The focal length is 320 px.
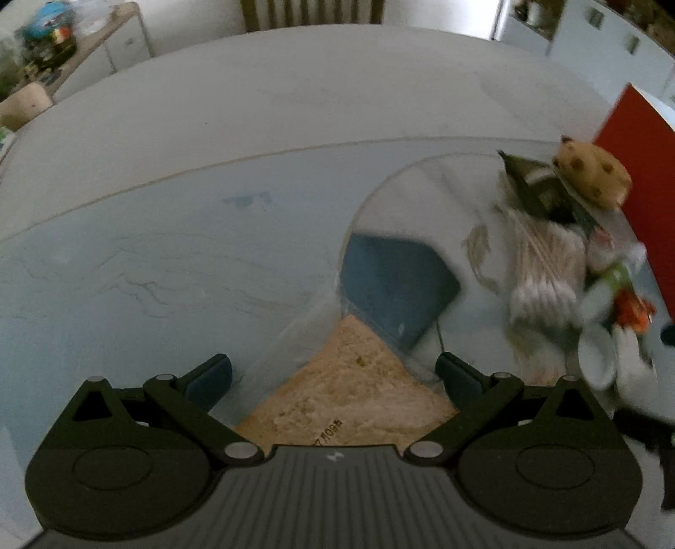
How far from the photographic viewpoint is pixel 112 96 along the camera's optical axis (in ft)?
0.955

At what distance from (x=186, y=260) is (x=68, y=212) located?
6.23 inches

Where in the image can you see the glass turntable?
(167, 279)

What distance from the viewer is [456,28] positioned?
86.3cm

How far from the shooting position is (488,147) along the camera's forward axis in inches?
9.28

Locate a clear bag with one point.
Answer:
(349, 392)

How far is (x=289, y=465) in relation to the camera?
0.056 meters

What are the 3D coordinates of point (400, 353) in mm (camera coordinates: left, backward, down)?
(-34, -160, 38)

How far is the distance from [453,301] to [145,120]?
1.085 feet

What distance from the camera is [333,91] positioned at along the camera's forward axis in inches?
10.41

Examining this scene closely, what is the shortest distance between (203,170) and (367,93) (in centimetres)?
17.0

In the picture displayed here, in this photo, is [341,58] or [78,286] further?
[341,58]

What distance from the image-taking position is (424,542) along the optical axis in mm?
35

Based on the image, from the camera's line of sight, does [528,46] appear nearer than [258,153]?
No

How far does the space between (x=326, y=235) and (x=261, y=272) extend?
0.148 ft

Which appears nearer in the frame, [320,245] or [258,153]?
[320,245]

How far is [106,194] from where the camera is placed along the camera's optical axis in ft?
0.693

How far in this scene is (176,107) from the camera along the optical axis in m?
0.261

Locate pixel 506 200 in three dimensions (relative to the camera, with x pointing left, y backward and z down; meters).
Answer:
(-0.130, -0.208, -0.060)
